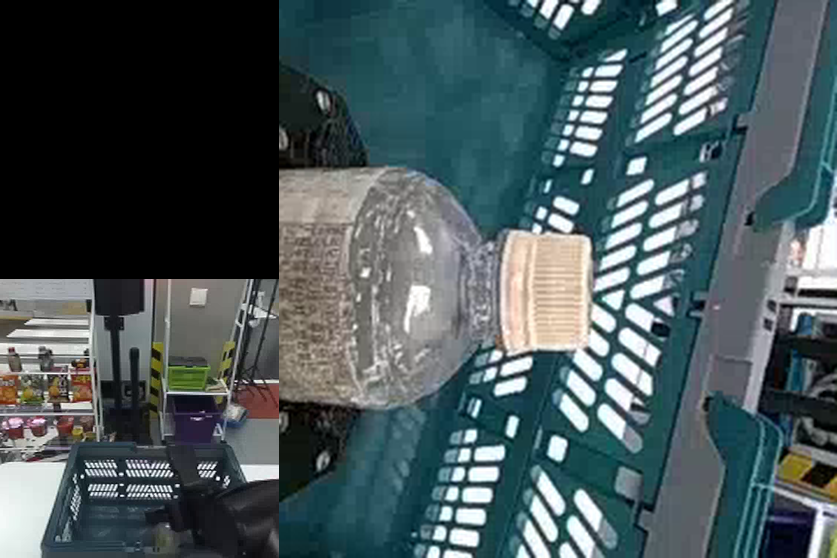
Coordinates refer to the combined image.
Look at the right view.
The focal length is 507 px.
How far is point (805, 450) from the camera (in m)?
1.901
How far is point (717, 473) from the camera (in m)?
0.196
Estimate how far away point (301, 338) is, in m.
0.129
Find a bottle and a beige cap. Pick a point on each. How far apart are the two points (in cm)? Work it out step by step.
Bottle: pixel (414, 291), depth ≈ 13.4 cm
Beige cap: pixel (547, 291), depth ≈ 13.7 cm
Offset across the image ≈ 3.5 cm
Depth offset = 13.7 - 13.4 = 0.3 cm
Total distance = √(offset across the image² + depth offset²) = √(3.5² + 0.3²) = 3.5 cm
